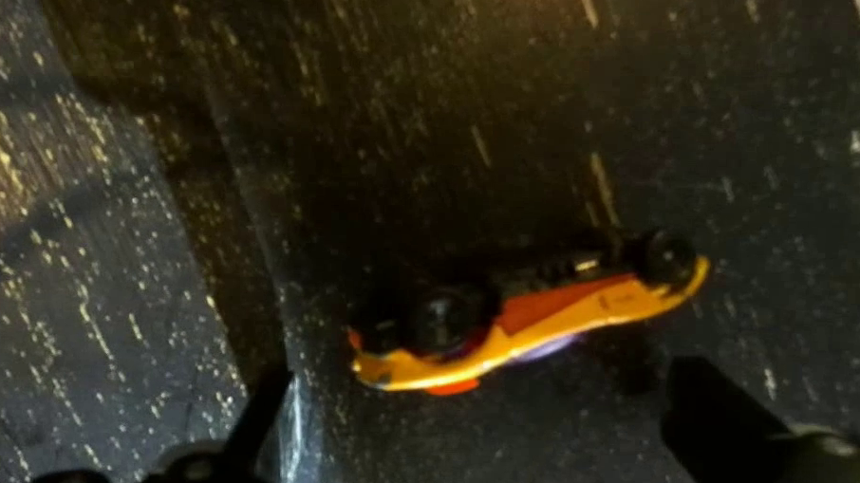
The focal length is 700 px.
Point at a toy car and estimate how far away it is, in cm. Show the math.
Pixel: (495, 318)
Edges: (354, 370), (696, 252)
Size in pixels = √((696 − 354)² + (370 − 252)²) = 362 px
Actual size ≈ 7.9 cm
Distance = focal length × actual size / size in pixels = 700 × 7.9 / 362 = 15.3 cm
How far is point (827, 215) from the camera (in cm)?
16.5
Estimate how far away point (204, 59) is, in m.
0.141
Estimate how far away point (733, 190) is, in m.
0.161
